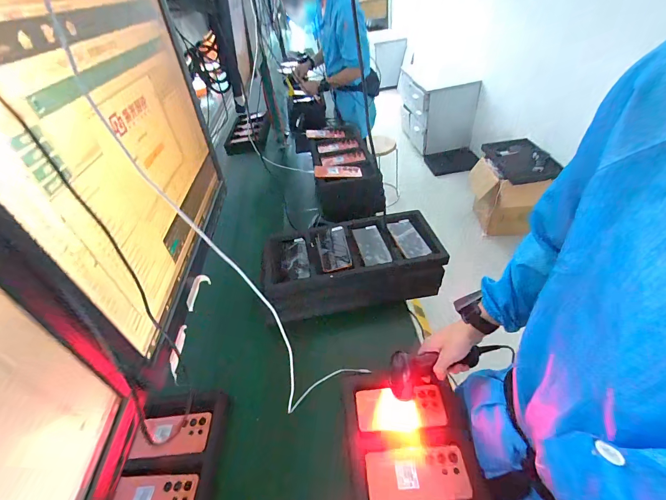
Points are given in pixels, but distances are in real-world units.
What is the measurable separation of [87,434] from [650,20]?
1880 millimetres

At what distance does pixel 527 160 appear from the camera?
164.1cm

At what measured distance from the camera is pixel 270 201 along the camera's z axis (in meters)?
1.18

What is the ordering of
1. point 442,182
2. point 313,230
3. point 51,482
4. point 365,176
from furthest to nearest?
point 442,182
point 365,176
point 313,230
point 51,482

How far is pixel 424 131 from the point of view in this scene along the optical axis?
2.64 m

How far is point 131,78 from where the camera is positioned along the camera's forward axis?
1.009 ft

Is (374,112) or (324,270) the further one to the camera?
(374,112)

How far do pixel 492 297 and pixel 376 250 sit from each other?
16.32 inches

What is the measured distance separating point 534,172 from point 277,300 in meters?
1.54

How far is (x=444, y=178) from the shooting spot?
2.68 meters

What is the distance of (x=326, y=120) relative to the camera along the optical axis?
207.8 cm

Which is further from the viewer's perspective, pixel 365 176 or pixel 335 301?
pixel 365 176

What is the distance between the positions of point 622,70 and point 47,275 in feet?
6.09

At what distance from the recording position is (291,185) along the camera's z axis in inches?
45.66

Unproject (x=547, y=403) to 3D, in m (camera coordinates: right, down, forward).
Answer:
(0.228, 0.163, 0.328)

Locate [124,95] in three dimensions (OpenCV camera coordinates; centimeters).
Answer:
(-19.9, -14.7, 29.4)

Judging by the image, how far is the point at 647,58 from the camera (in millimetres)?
212

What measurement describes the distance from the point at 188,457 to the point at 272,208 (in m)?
0.81

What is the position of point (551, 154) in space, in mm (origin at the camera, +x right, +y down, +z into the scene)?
(1119, -486, 1575)

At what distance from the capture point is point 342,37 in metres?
1.58

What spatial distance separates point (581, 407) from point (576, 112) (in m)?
1.58

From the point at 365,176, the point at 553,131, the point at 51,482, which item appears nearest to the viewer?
the point at 51,482

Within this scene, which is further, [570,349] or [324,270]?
[324,270]
